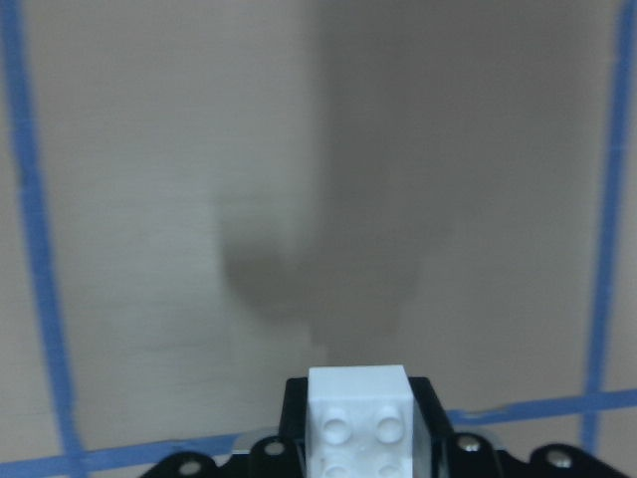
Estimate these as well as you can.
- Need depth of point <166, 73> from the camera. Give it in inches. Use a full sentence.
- In camera coordinates, point <166, 73> has a depth of 7.1 inches.
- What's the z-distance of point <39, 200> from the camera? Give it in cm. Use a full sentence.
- The distance between the lens and point <39, 200> is 18.5 centimeters.
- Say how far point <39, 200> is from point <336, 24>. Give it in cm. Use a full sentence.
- The direct distance between point <39, 200> and point <336, 24> works out to 13.8 centimeters.
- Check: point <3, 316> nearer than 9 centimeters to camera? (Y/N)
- N
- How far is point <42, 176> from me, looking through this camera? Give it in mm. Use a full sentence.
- The depth of point <42, 176> is 183 millimeters.
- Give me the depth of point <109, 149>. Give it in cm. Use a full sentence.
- From the lens, point <109, 149> is about 18.4 centimeters away.
